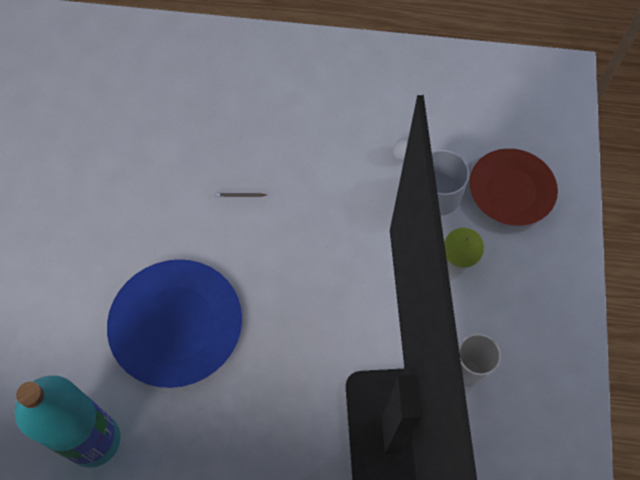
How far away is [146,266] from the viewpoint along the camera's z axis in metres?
1.373

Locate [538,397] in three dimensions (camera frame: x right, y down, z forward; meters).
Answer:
(0.362, 0.261, 1.279)

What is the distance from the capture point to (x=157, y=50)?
1573 mm

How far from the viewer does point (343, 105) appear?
4.987ft

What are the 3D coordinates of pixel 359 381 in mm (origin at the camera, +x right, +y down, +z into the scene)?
(65, 234, 1279)

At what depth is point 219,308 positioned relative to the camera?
1.332 metres

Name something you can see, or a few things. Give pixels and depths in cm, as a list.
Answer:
- bottle (66,421): 101.5 cm
- cup (478,358): 127.7 cm

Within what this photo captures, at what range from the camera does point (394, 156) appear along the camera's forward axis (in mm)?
1472

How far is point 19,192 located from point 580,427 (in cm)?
107.2

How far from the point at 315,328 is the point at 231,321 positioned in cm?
14.4

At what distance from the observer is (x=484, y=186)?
4.718 ft

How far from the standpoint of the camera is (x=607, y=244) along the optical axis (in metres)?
2.130

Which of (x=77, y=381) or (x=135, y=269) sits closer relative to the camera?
(x=77, y=381)

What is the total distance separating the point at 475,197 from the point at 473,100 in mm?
227

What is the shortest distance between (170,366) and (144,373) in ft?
0.143

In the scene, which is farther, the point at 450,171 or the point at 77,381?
the point at 450,171

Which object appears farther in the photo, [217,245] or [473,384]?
[217,245]

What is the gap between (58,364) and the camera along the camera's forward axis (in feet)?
4.257
